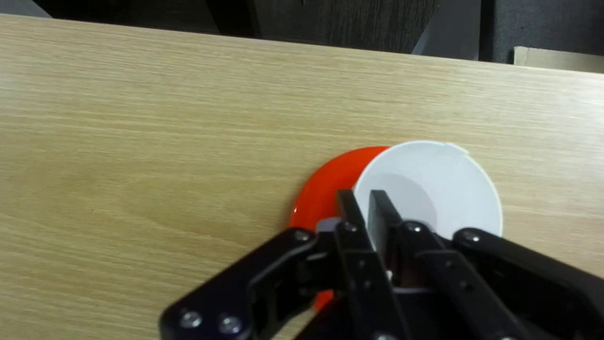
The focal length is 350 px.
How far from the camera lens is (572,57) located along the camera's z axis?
428 millimetres

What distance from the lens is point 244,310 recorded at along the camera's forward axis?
8.7 centimetres

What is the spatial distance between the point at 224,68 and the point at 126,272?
0.567 ft

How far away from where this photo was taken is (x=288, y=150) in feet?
0.879

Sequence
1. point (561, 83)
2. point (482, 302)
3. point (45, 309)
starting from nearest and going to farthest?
point (482, 302)
point (45, 309)
point (561, 83)

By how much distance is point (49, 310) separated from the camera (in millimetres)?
250

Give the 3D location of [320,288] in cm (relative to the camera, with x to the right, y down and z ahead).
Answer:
(0.6, 4.2, 12.4)

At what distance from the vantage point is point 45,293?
252mm

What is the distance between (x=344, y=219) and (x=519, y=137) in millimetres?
201

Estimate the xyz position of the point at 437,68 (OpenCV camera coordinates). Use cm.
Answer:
(10.8, -8.3, 27.7)

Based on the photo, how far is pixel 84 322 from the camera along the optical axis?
248 mm

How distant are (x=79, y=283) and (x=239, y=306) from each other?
8.89 inches

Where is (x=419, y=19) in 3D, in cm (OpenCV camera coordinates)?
(36.6, -48.1, 108.6)

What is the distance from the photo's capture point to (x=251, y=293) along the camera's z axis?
9.3cm

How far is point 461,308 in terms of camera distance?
8.0 centimetres

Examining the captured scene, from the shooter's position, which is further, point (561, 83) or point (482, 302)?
point (561, 83)

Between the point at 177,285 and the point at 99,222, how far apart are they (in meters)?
0.077

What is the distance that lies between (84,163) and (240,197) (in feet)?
0.410

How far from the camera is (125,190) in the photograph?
0.868 ft

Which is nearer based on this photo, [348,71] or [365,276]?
[365,276]

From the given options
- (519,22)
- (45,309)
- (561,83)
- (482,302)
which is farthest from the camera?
(519,22)

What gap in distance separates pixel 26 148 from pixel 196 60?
14.9cm

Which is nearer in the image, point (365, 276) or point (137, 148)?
point (365, 276)
